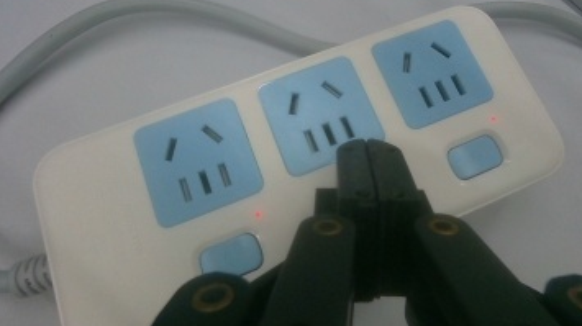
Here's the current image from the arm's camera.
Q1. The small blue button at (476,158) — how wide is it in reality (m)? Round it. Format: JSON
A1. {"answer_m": 0.01}

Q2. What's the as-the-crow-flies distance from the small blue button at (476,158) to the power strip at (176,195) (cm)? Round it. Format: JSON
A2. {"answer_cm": 10}

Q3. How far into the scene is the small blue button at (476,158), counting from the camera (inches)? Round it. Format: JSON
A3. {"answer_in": 5}

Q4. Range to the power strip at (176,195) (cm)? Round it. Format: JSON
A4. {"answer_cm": 11}

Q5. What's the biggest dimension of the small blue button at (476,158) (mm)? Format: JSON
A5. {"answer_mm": 18}

